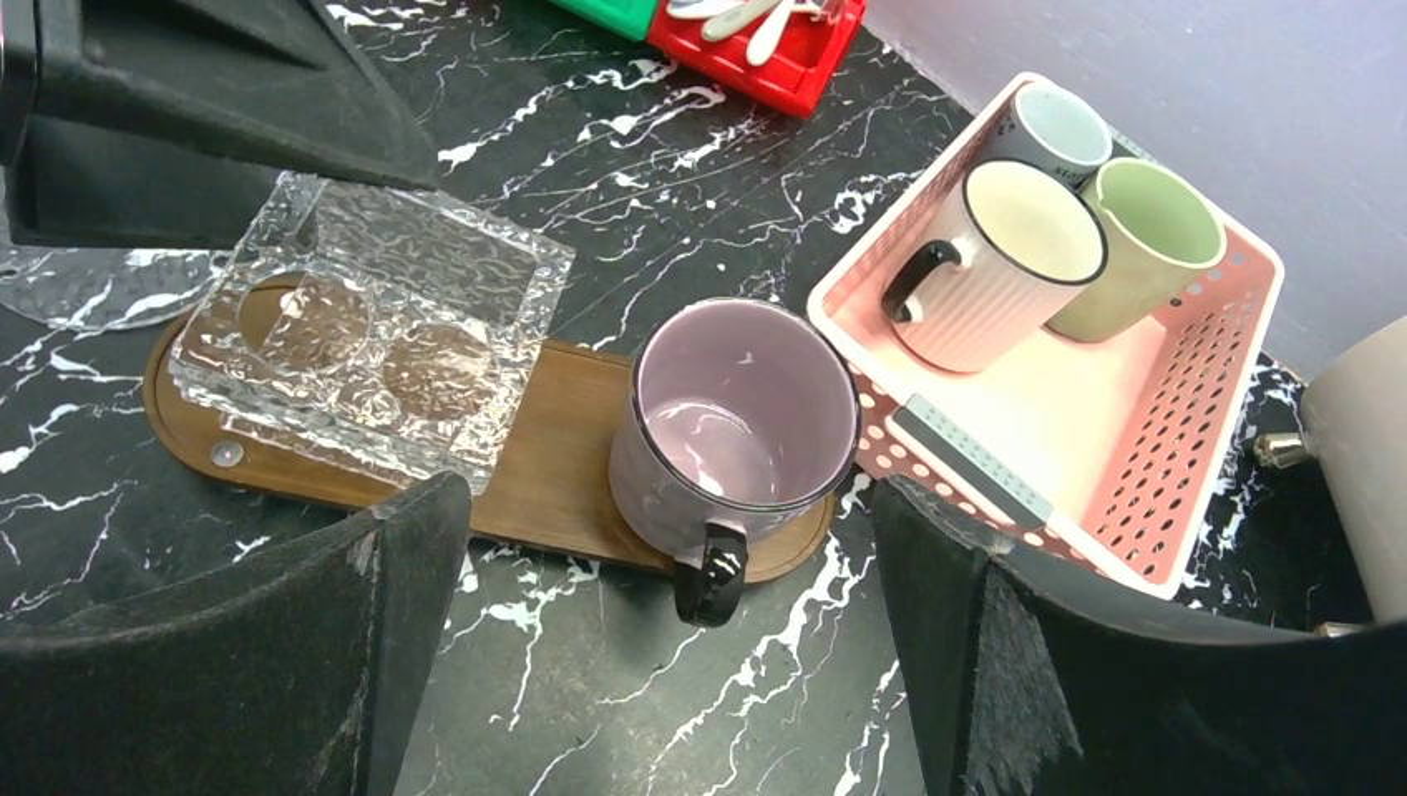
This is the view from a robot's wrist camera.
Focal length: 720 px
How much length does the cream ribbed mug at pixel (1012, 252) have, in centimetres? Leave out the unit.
12.3

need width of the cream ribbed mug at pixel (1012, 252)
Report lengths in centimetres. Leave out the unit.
8.4

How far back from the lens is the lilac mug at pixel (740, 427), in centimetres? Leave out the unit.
35.0

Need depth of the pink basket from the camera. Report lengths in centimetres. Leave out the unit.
45.8

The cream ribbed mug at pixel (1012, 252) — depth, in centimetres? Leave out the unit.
37.6

